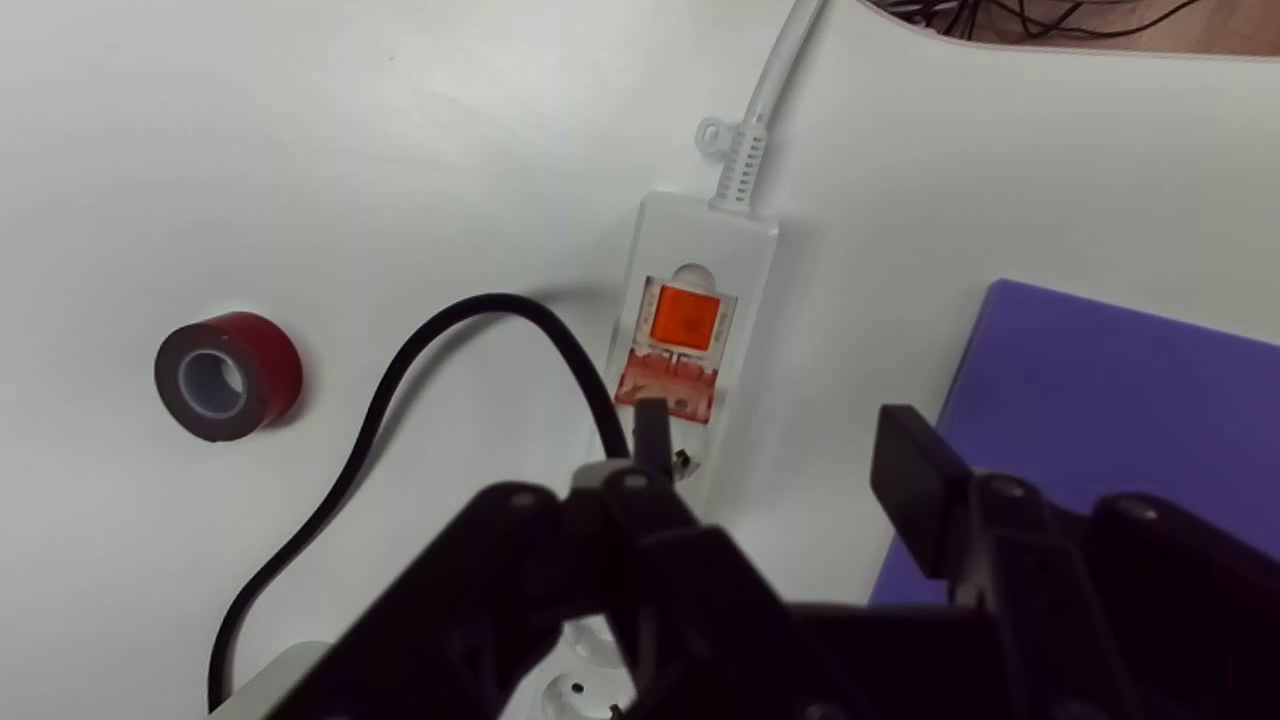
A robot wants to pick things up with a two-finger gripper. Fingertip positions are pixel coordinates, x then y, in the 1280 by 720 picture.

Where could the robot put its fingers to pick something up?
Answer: [[477, 249], [505, 348]]

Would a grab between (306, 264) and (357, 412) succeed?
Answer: No

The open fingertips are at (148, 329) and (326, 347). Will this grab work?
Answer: Yes

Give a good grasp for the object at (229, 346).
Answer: [[196, 294], [281, 443]]

